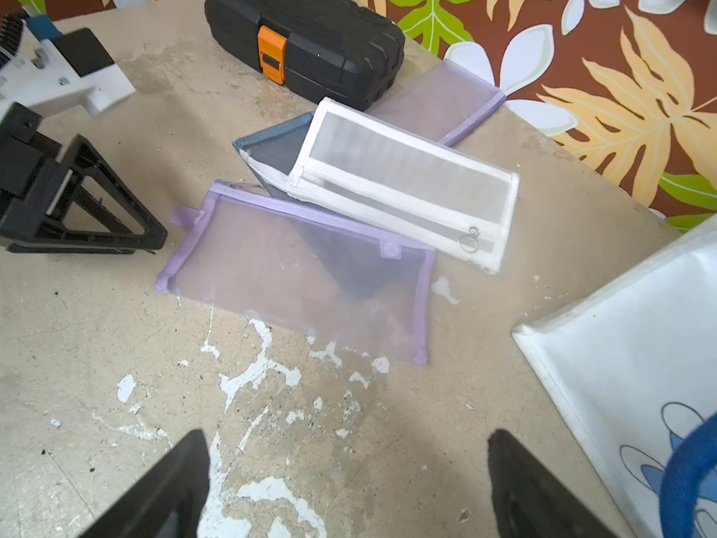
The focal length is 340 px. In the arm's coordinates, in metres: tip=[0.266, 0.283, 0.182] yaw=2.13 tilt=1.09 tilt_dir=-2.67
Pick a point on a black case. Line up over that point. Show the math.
Black case: pixel (345, 43)
Where the gripper would land: (307, 487)
Error right in the picture ≈ 0.005 m
Error up in the picture ≈ 0.402 m
Picture right, in the arm's axes = (cos(yaw), sin(yaw)) = (cos(2.13), sin(2.13)) = (-0.531, 0.848)
Picture up, in the arm's axes = (-sin(yaw), cos(yaw)) = (-0.848, -0.531)
Move = error right × picture right + error up × picture up = 0.005 × (-0.531, 0.848) + 0.402 × (-0.848, -0.531) = (-0.344, -0.209) m
New position = tip + move = (0.266, 0.283) + (-0.344, -0.209) = (-0.078, 0.074) m
Distance to move = √((-0.344)² + (-0.209)²) = 0.403 m
Lined up already (within 0.02 m)? 0.403 ≥ 0.02, so no
